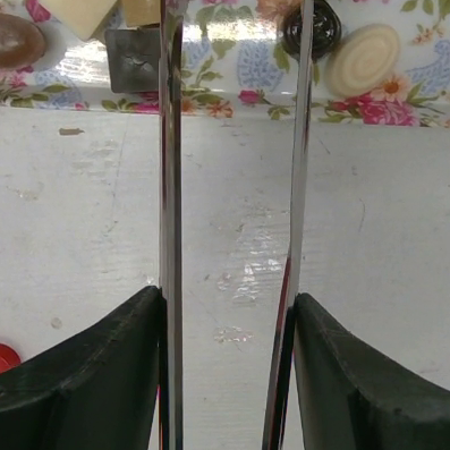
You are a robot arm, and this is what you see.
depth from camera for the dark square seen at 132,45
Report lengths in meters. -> 0.219 m
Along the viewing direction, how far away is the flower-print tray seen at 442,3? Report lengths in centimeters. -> 22.7 cm
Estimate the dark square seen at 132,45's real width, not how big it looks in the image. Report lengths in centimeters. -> 2.3 cm
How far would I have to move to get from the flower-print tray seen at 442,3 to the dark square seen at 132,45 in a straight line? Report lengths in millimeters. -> 145 mm
